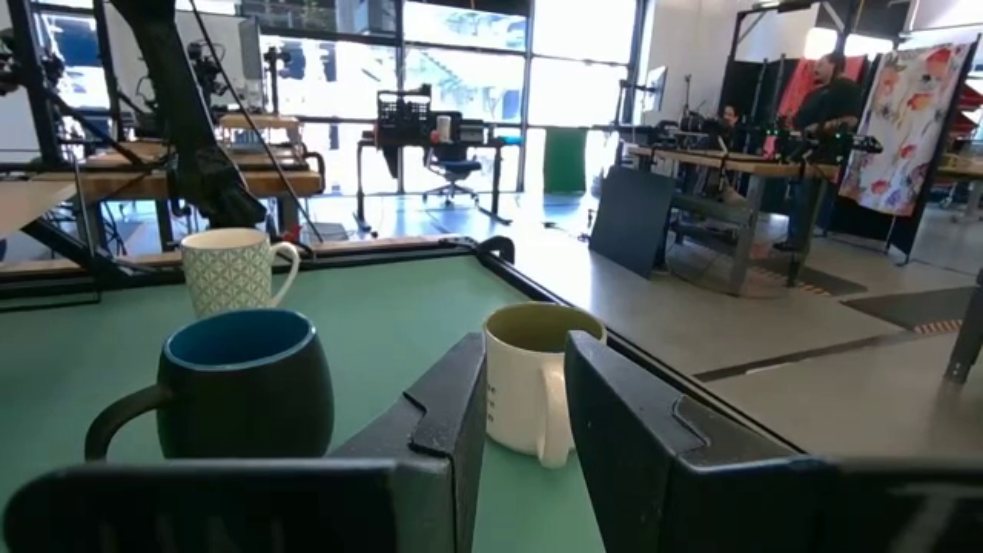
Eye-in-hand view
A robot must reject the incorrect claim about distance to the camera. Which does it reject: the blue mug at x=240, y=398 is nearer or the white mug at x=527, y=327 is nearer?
the white mug is nearer
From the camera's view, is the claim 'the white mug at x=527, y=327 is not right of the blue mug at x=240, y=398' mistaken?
yes
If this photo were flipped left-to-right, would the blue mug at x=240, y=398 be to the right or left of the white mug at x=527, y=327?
right
